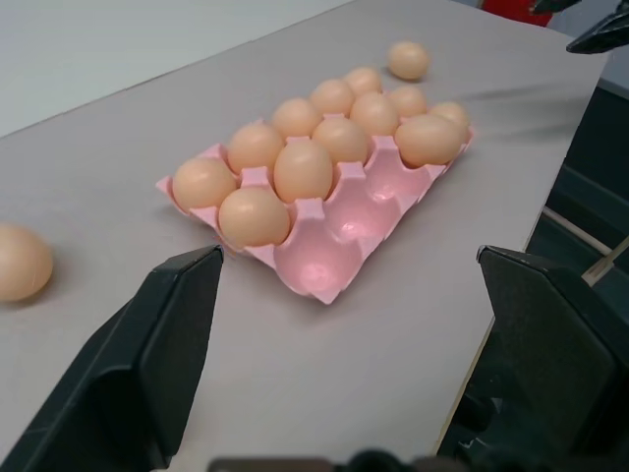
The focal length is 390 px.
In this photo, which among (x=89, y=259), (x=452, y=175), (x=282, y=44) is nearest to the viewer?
(x=89, y=259)

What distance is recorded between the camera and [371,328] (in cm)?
20.6

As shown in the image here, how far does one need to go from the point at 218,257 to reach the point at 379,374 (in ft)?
0.40

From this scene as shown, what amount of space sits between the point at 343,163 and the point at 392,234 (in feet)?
0.19

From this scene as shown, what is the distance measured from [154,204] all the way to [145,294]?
0.671 feet

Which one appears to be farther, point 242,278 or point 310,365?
point 242,278

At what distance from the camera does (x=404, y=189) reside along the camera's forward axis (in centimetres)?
26.5

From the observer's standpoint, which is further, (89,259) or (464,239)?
(464,239)

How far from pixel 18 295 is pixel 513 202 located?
0.32m

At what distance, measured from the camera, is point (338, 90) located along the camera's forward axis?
0.989ft

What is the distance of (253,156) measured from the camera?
249mm

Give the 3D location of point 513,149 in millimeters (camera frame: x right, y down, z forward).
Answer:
(178, -78, 343)

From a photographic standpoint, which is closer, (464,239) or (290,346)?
(290,346)

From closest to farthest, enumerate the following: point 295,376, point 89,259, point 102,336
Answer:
point 102,336 → point 295,376 → point 89,259

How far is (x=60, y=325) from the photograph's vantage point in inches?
7.54

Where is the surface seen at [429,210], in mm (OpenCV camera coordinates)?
(83, -19, 279)

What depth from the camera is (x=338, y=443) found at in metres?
0.17

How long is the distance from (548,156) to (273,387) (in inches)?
12.26

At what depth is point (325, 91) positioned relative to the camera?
11.95 inches

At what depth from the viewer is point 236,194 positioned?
214mm

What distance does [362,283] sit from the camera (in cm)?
22.7

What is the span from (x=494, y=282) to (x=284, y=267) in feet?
0.42

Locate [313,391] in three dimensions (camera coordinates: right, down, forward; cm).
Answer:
(0.0, 7.2, 17.9)
